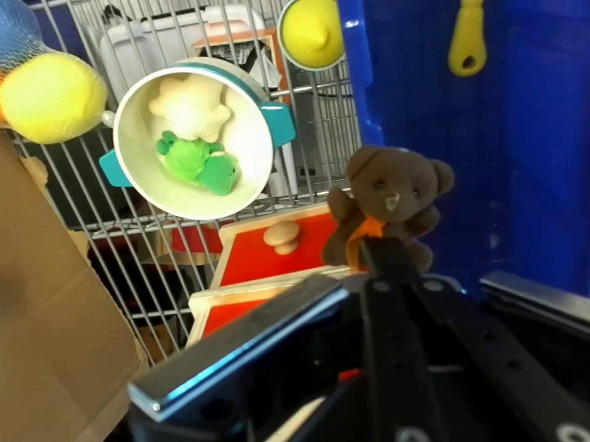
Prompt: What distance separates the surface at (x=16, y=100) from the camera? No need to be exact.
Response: approx. 35 centimetres

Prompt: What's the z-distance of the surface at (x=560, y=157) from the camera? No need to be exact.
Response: approx. 30 centimetres

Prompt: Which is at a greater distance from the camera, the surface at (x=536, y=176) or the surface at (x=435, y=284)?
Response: the surface at (x=536, y=176)

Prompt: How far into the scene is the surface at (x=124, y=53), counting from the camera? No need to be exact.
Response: approx. 77 centimetres

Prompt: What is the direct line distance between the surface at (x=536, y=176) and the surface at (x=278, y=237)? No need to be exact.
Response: approx. 21 centimetres

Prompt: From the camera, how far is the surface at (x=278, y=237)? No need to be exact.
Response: approx. 39 centimetres

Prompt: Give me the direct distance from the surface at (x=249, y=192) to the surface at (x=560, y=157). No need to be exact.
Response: approx. 23 centimetres

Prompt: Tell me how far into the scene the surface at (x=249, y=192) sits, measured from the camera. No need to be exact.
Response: approx. 38 centimetres

